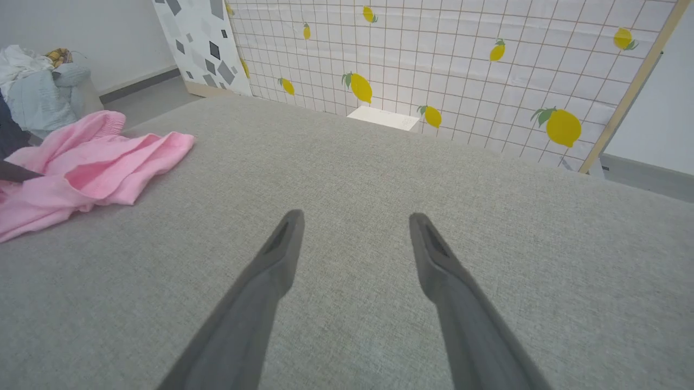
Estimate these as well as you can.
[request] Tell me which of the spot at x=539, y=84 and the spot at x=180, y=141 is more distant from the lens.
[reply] the spot at x=539, y=84
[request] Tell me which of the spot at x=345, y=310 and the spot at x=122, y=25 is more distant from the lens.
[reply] the spot at x=122, y=25
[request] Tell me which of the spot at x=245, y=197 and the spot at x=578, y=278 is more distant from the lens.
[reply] the spot at x=245, y=197
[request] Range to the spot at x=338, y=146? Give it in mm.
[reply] 305 mm
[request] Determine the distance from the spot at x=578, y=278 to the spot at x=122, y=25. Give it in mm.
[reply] 2016 mm
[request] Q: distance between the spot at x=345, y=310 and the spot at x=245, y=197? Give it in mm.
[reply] 141 mm
